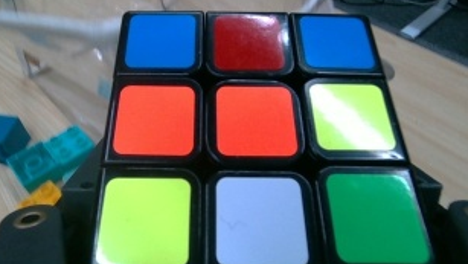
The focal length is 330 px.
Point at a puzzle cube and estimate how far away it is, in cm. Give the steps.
Pixel: (258, 144)
Edges: (101, 146), (406, 155)
Size in pixels = √((406 - 101)² + (155 - 146)²) = 305 px
Actual size ≈ 6.3 cm
Depth = focal length × actual size / size in pixels = 330 × 6.3 / 305 = 6.8 cm
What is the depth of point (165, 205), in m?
0.065
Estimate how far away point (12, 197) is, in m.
0.274
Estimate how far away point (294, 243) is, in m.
0.061
